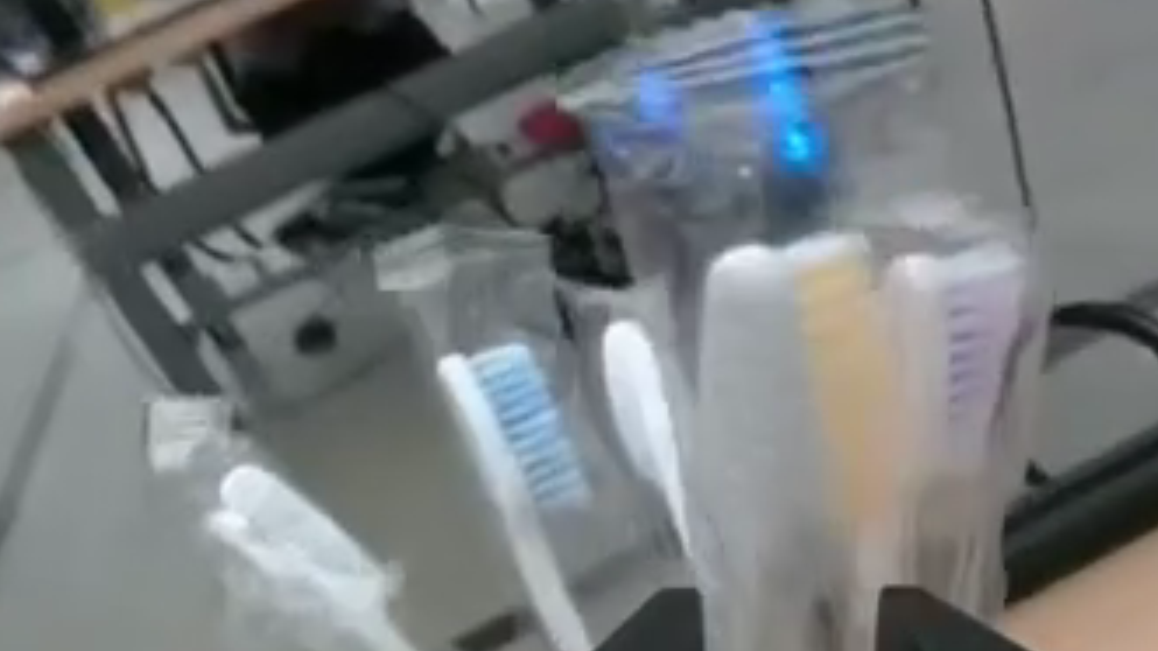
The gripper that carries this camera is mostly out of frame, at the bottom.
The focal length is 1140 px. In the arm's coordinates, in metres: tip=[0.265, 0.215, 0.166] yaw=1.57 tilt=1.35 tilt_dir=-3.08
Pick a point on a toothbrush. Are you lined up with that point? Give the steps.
Toothbrush: pixel (509, 421)
Spot straight below the gripper: below the image
Offset right in the image ≈ -0.043 m
Offset up in the image ≈ 0.075 m
Image right, in the arm's axes = (cos(yaw), sin(yaw)) = (cos(1.57), sin(1.57)) = (0.001, 1.000)
Image up, in the arm's axes = (-sin(yaw), cos(yaw)) = (-1.000, 0.001)
Move = offset right · image right + offset up · image up = -0.043 · (0.001, 1.000) + 0.075 · (-1.000, 0.001) = (-0.075, -0.043) m
Target = tip + move = (0.265, 0.215) + (-0.075, -0.043) = (0.190, 0.172) m
Length of the move = √((-0.075)² + (-0.043)²) = 0.086 m
Lined up (within 0.02 m)? 0.086 ≥ 0.02, so no
